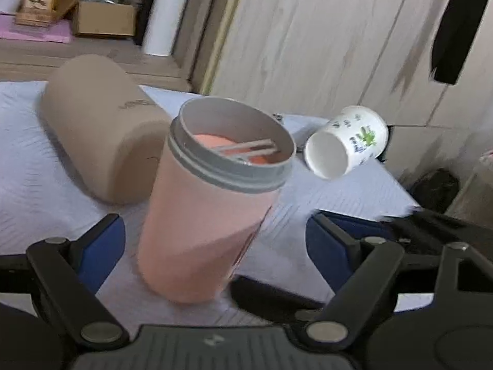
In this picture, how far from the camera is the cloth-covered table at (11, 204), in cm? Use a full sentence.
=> The distance between the lens and the cloth-covered table at (11, 204) is 23.5 centimetres.
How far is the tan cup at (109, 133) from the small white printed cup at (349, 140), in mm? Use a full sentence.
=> The actual distance between the tan cup at (109, 133) and the small white printed cup at (349, 140) is close to 240 millimetres.
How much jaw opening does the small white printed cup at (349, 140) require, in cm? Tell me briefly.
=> The small white printed cup at (349, 140) measures 5.7 centimetres across.
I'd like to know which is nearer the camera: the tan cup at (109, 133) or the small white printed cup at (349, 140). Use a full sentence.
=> For the tan cup at (109, 133) versus the small white printed cup at (349, 140), closer to the camera is the tan cup.
